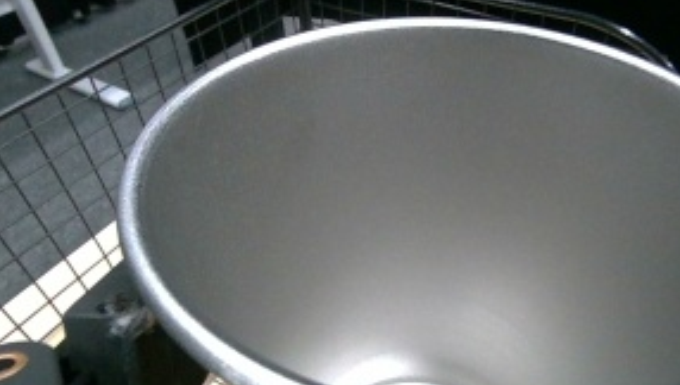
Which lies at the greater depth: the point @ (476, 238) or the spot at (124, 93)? the spot at (124, 93)
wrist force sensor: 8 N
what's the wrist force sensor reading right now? the wrist force sensor reads 8 N.
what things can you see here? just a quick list big round metal container, wire mesh basket, dark blocky parts, grey floor
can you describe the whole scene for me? a big, round, silvery-grey metal container with a shiny rim fills most of the view, and no objects show in the part of its inside we can see. black wire mesh runs around behind it. past the mesh there's a grey floor and a white leg or stand at the upper left.
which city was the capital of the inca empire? cusco
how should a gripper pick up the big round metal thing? pinch it firmly by the rim and lift slowly so it doesn't slip or catch on the wire mesh.
